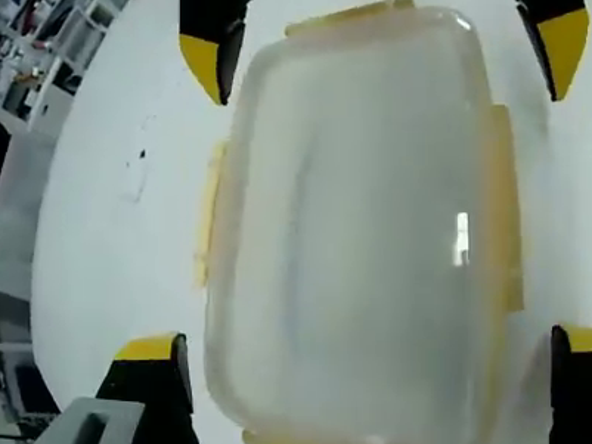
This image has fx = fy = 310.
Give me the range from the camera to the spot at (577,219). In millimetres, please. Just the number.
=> 108
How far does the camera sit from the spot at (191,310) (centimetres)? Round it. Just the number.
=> 23
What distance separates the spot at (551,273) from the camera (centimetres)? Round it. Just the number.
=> 11
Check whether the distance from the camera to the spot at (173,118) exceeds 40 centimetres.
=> no
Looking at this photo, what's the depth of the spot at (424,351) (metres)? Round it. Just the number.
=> 0.14
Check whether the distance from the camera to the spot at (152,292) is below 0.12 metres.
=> no
